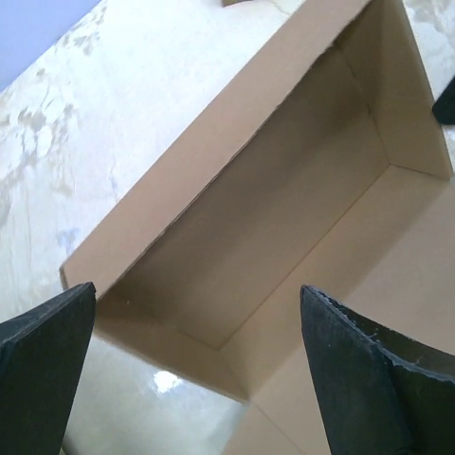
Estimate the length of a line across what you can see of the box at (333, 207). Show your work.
True span ≈ 26.3 cm
Edges: (179, 375), (432, 102)
Span in the image = √((432 - 179)² + (375 - 102)²) = 372 px
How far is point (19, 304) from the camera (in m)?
0.425
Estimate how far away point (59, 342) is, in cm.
11.2
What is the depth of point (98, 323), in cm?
21.5
